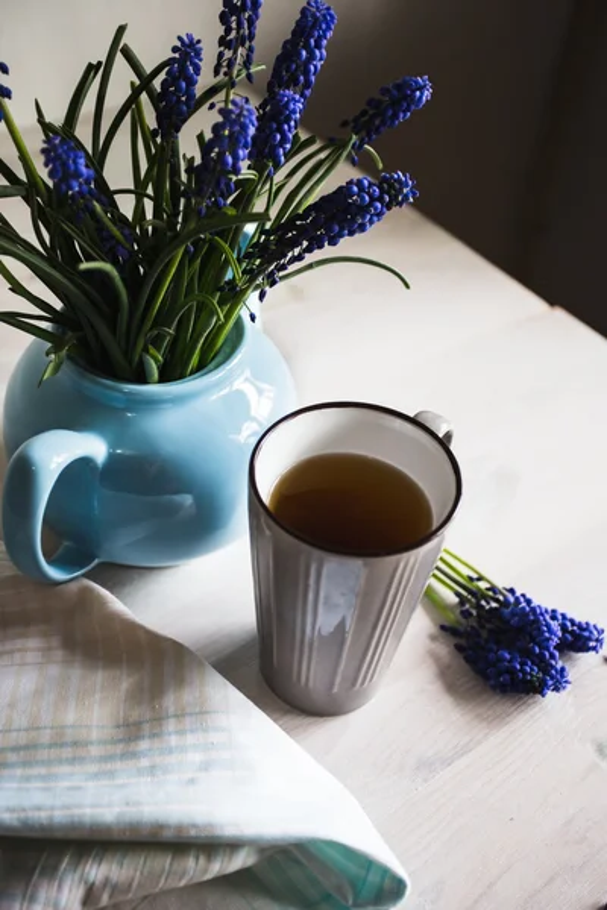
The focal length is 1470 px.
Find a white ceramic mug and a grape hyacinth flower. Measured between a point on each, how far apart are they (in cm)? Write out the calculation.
White ceramic mug: pixel (328, 587), depth ~ 56.9 cm
Grape hyacinth flower: pixel (330, 223), depth ~ 55.2 cm
Offset in the image plane ~ 13.8 cm
Depth offset = 56.9 - 55.2 = 1.7 cm
Total distance = sqrt(offset in the image plane**2 + depth offset**2) = sqrt(13.8**2 + 1.7**2) = 13.9 cm
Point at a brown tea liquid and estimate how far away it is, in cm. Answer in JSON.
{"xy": [352, 504], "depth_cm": 61.5}
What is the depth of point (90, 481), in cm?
62.1
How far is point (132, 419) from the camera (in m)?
0.620
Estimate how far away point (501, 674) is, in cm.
65.4
